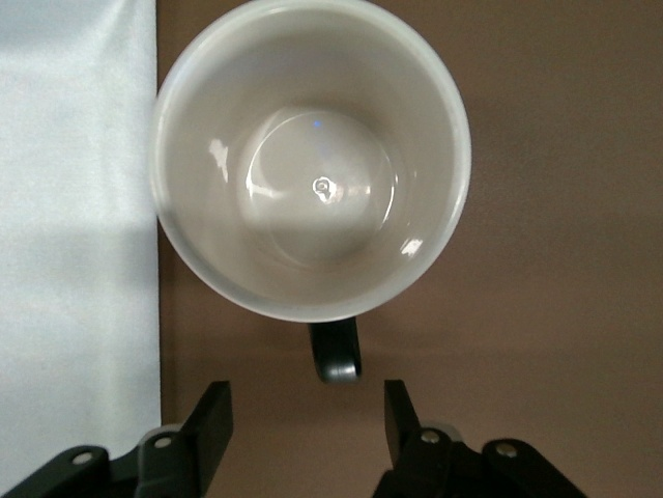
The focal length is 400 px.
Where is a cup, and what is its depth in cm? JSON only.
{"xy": [309, 142], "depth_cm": 18.1}
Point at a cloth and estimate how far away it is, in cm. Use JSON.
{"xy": [79, 284], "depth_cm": 19.7}
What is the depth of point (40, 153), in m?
0.19
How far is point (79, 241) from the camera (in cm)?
19.6
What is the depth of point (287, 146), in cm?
18.2
